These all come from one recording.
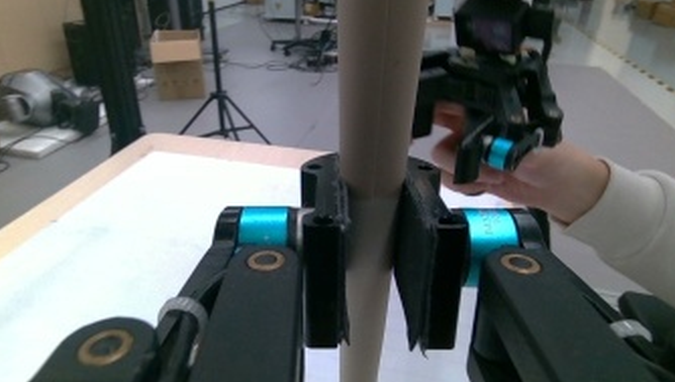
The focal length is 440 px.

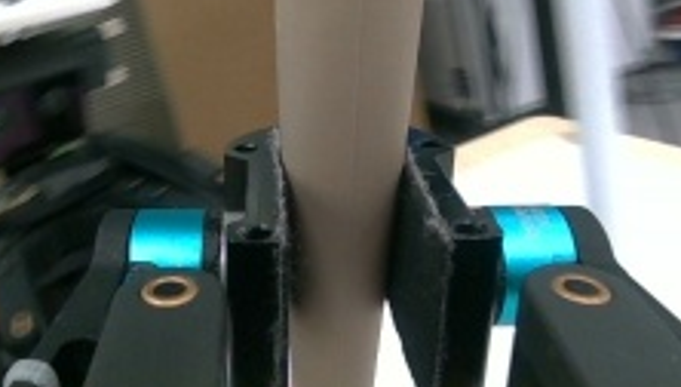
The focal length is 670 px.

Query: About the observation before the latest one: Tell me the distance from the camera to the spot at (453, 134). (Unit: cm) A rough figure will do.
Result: Approximately 34 cm
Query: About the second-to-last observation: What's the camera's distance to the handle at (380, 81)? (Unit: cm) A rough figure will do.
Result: Approximately 8 cm
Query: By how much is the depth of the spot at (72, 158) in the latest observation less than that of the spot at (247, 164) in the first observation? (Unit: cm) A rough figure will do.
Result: 41 cm
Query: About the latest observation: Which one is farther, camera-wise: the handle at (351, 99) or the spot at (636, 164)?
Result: The spot at (636, 164)
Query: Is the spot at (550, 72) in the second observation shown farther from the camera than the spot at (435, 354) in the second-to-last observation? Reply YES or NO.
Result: YES
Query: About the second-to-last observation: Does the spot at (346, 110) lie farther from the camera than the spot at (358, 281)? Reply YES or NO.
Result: NO
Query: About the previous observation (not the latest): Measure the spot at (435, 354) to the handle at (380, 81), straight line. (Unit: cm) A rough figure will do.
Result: Approximately 32 cm
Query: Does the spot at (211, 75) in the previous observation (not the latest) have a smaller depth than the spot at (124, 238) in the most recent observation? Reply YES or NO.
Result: NO
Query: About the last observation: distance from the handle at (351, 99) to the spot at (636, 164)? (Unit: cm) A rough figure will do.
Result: Approximately 57 cm
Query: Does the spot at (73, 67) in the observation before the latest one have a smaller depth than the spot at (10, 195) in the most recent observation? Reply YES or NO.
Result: NO
